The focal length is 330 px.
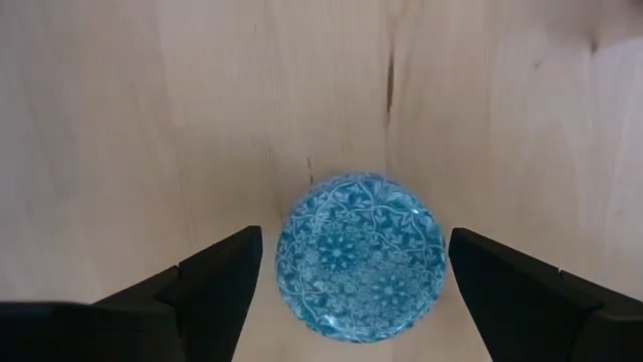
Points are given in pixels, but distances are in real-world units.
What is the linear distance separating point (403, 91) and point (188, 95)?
95 mm

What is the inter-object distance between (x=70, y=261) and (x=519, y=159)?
0.718 feet

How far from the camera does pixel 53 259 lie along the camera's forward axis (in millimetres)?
156

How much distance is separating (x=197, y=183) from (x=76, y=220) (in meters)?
0.062

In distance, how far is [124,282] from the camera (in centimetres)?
15.8

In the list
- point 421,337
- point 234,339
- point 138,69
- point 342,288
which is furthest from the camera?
point 421,337

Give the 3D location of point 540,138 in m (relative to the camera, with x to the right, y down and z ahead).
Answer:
(0.098, -0.021, 0.147)

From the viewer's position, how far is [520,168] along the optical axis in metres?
0.149

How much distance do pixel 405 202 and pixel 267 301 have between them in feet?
0.298

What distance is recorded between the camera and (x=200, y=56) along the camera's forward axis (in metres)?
0.141

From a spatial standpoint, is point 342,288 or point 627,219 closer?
point 342,288

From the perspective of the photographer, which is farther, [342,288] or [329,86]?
[329,86]

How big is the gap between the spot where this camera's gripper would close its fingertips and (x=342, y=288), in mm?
16

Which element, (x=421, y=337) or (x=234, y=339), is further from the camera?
(x=421, y=337)

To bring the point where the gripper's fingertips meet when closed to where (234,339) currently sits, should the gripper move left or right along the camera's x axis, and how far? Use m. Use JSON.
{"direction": "left", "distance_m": 0.034}

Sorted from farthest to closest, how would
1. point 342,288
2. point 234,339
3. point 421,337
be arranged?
point 421,337 > point 342,288 > point 234,339

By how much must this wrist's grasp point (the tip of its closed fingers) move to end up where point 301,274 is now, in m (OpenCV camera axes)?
(-0.018, 0.011, 0.000)

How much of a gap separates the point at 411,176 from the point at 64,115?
160 mm

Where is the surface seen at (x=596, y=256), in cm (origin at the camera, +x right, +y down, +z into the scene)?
(13.2, 3.5, 15.6)

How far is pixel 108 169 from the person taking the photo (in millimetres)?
149

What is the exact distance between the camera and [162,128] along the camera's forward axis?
5.75 inches

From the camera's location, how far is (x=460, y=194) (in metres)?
0.151

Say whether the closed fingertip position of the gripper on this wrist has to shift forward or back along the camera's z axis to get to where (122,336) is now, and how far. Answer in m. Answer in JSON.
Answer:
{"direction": "back", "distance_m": 0.065}

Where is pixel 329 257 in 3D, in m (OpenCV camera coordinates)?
(0.001, 0.024, 0.108)

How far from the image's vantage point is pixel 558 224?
0.153 metres

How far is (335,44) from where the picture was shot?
140mm

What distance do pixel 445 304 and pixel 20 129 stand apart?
8.47 inches
